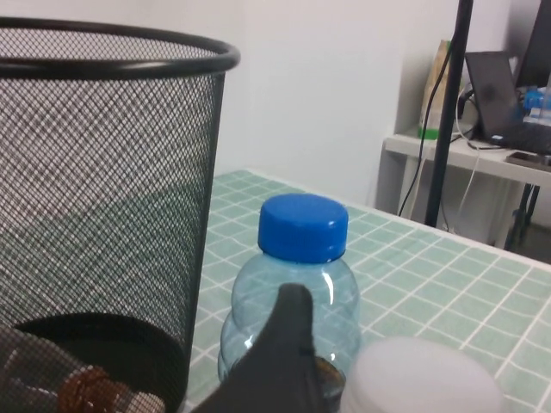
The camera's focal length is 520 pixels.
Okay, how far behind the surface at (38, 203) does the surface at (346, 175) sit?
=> 0.932 m.
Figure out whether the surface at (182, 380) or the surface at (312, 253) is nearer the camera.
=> The surface at (312, 253).
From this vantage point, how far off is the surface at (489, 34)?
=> 1.571 m.
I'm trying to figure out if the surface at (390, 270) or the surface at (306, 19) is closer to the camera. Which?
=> The surface at (390, 270).
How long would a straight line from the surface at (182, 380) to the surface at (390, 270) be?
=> 0.291 m.
